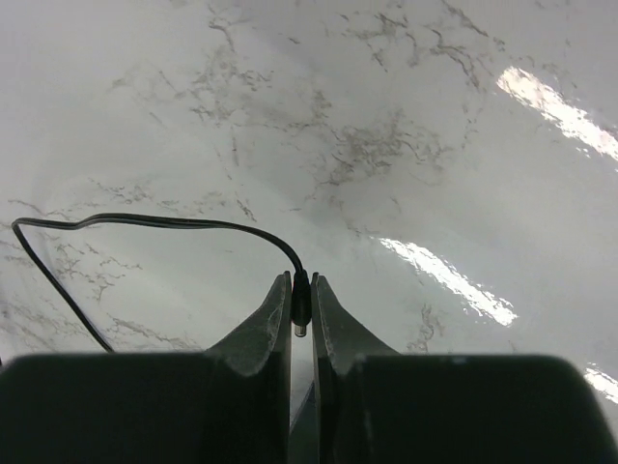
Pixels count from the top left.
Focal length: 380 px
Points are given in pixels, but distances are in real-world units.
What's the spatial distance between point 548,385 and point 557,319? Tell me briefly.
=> Approximately 6.2 inches.
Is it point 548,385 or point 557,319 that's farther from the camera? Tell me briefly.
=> Farther: point 557,319
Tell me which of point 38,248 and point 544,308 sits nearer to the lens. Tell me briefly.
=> Going with point 544,308.
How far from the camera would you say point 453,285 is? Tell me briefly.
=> Looks like 6.6 inches.
